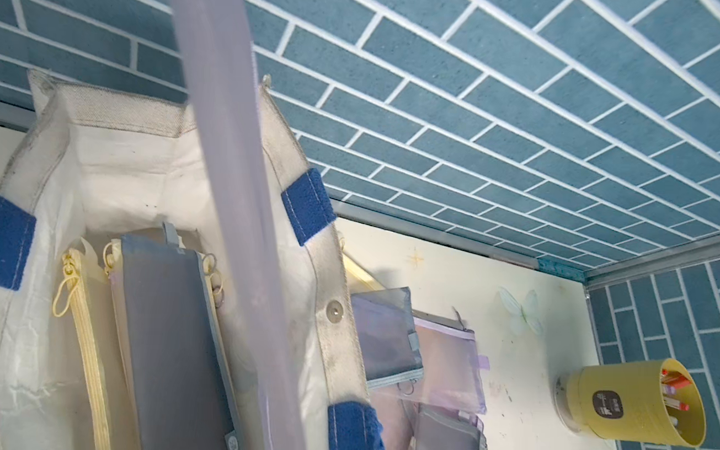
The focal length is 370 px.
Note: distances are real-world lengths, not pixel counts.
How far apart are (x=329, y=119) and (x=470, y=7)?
169 millimetres

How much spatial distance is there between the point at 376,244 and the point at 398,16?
309 millimetres

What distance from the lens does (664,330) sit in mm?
770

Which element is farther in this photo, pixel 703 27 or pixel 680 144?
pixel 680 144

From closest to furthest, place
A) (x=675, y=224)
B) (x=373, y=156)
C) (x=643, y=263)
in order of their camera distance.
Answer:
(x=373, y=156) < (x=675, y=224) < (x=643, y=263)

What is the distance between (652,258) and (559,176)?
0.415m

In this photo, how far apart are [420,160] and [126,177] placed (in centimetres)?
35.1

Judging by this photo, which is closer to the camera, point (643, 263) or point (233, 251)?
point (233, 251)

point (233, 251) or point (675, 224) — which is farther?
point (675, 224)

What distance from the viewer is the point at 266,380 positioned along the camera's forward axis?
9.4 centimetres

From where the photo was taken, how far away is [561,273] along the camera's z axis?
835 mm

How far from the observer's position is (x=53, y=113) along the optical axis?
181 mm

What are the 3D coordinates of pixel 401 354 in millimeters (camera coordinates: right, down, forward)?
(53, 165, 499)

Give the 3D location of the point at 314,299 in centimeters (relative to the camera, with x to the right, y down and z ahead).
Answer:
(-3.3, 4.9, 25.2)

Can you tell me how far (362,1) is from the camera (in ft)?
1.044

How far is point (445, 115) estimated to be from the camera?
1.432ft

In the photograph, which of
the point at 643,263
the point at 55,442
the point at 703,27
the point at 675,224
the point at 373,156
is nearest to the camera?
the point at 55,442

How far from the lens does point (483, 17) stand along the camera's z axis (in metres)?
0.337

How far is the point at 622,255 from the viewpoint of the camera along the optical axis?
81.5cm

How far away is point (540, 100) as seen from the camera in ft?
1.390

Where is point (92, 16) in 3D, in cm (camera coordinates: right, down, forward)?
(-23.6, -17.2, 31.0)

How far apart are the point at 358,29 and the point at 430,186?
0.266 meters

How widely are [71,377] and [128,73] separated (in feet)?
0.921
